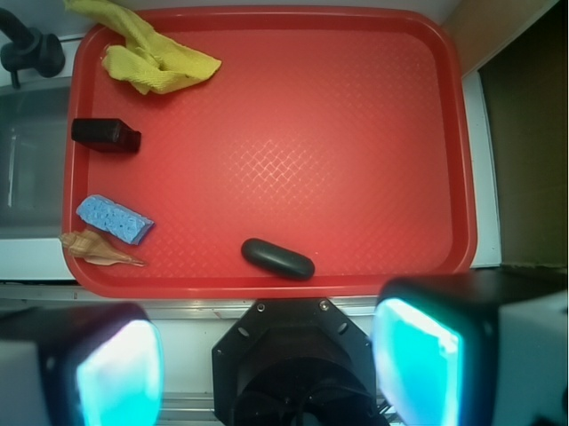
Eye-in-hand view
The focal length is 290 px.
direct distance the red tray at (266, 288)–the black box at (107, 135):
19.9 cm
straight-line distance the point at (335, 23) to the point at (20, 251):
41.3 cm
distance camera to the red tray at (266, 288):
27.1 cm
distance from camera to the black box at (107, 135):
25.4 cm
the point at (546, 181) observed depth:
24.4 cm
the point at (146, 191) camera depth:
28.9 cm
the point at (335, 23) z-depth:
29.7 cm
